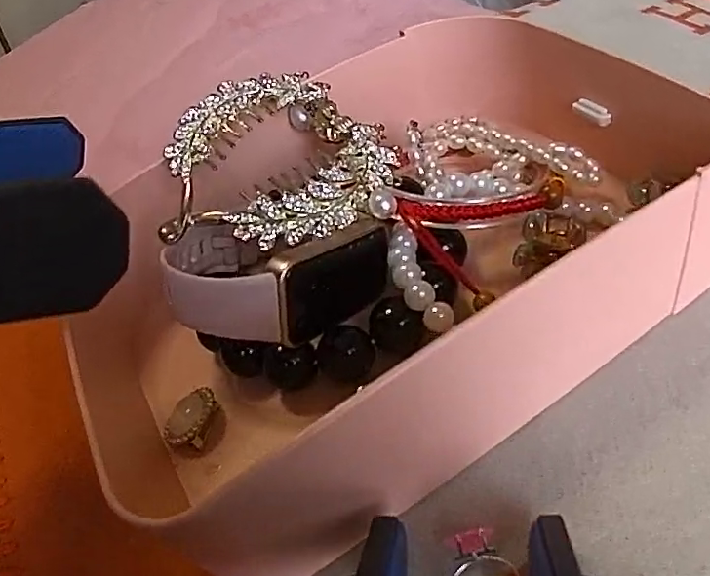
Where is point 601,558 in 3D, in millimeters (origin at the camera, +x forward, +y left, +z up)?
(110, -52, -58)

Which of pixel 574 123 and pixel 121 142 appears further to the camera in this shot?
pixel 121 142

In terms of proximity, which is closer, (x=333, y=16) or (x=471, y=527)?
(x=471, y=527)

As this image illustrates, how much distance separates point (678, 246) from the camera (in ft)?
0.424

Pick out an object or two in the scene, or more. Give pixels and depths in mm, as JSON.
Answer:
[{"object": "pink tray", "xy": [562, 380], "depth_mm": 136}, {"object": "pink stone", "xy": [472, 542], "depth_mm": 120}, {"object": "crystal hair comb", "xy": [279, 175], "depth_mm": 213}, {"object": "pink-strapped watch", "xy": [279, 288], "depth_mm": 141}]

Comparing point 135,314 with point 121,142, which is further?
point 121,142

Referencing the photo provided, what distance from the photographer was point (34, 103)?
95.7 cm

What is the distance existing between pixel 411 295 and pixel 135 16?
128.8 centimetres

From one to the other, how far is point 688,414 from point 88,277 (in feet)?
0.436

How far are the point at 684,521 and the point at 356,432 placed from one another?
76 millimetres

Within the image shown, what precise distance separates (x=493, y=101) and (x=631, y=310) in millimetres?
120

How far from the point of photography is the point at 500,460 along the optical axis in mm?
134

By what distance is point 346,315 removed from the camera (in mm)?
159

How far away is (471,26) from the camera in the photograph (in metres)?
0.205

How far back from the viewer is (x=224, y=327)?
148 mm

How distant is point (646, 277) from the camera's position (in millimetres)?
129

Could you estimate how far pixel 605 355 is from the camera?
14.1 centimetres

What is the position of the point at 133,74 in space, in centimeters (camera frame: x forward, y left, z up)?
(84.4, 35.2, 33.6)
